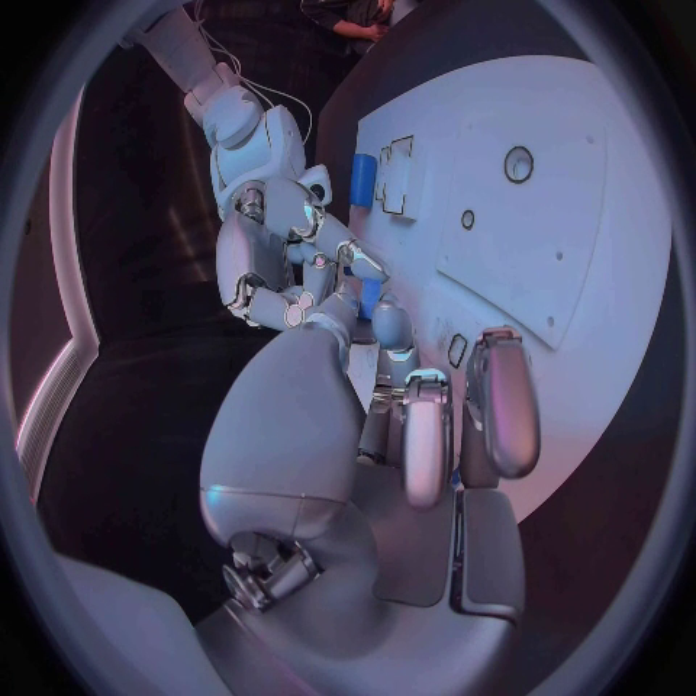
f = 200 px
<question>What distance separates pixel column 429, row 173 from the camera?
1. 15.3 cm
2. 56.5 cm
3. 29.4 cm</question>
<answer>1</answer>
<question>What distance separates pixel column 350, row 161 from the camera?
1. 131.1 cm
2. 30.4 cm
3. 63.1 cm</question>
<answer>2</answer>
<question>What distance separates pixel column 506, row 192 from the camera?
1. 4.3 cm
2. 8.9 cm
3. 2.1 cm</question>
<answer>2</answer>
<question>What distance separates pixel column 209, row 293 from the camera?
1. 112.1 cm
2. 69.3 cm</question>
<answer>1</answer>
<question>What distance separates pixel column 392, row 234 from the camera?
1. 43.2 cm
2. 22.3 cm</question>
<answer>2</answer>
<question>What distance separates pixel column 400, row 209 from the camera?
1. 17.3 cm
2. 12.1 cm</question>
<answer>1</answer>
